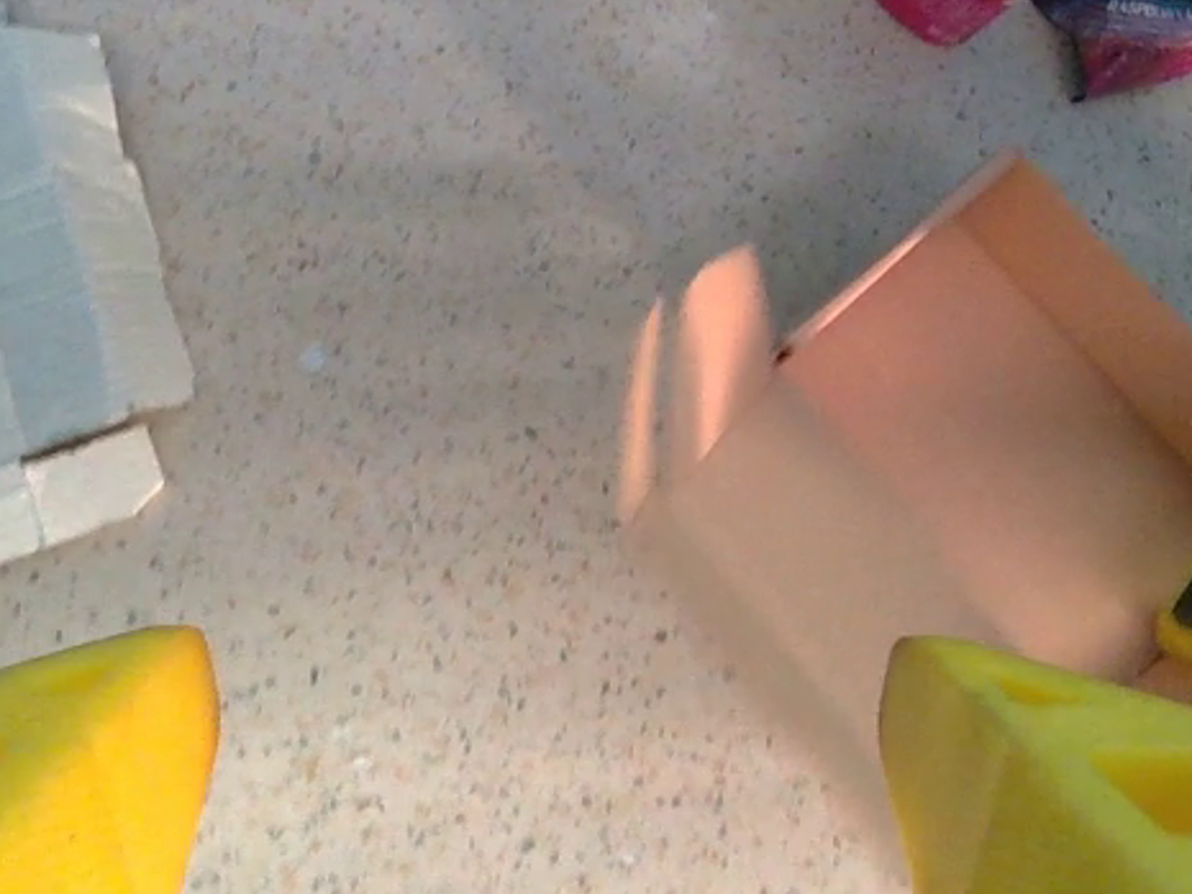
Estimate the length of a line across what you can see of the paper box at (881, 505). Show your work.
Actual span ≈ 18.4 cm
Opposite edges: (719, 641), (1145, 287)
Span in pixels = √((1145 − 719)² + (641 − 287)²) = 554 px
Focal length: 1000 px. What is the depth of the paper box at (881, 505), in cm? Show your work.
Distance = focal length × actual span / span in pixels = 1000 × 18.4 / 554 = 33.2 cm
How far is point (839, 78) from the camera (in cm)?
38.9
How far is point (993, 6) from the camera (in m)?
0.370
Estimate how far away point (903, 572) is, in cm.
32.1
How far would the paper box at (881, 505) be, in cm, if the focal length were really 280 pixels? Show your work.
Distance = focal length × actual span / span in pixels = 280 × 18.4 / 554 = 9.3 cm
